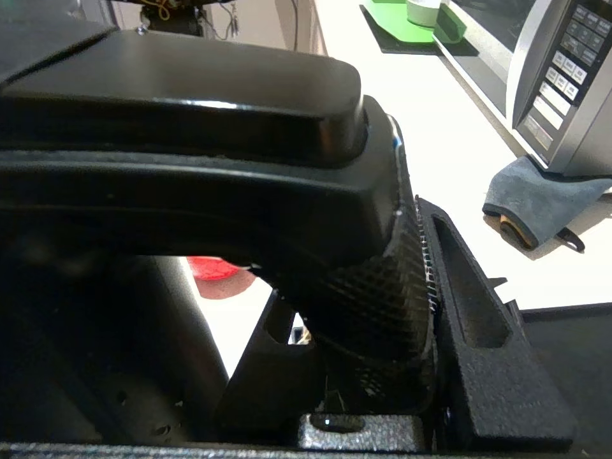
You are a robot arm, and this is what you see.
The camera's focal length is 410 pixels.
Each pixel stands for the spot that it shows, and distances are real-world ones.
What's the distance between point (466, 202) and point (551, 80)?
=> approximately 0.190 m
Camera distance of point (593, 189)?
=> approximately 0.484 m
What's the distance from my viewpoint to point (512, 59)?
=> approximately 0.584 m
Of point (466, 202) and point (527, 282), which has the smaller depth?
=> point (527, 282)
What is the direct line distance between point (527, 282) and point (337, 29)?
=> approximately 0.750 m
